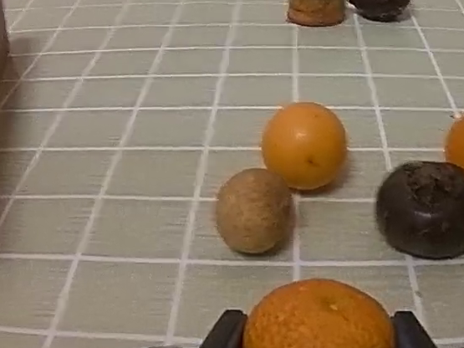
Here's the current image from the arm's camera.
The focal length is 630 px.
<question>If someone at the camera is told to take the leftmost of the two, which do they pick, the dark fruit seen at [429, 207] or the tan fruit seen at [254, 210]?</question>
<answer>the tan fruit</answer>
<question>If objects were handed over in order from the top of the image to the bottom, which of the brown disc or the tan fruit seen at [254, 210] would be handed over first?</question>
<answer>the brown disc</answer>
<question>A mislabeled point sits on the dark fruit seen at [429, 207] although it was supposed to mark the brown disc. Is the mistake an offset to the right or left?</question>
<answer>right</answer>
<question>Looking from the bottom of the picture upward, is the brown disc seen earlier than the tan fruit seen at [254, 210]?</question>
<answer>no</answer>
